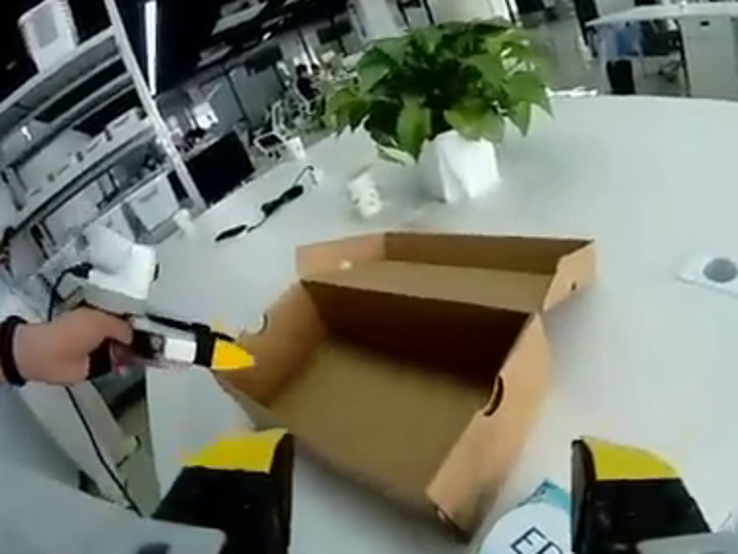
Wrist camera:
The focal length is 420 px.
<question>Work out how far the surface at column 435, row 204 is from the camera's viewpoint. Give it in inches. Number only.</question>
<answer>28.2</answer>
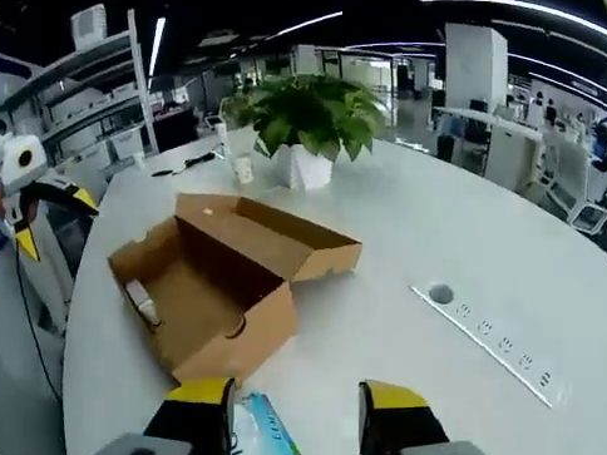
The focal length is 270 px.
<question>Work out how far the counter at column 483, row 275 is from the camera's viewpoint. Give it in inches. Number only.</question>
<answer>14.5</answer>
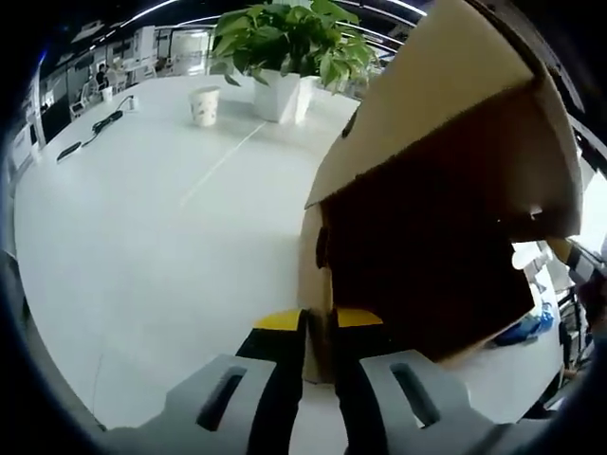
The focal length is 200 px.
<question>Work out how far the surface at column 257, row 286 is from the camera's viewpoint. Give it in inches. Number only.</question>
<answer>6.9</answer>
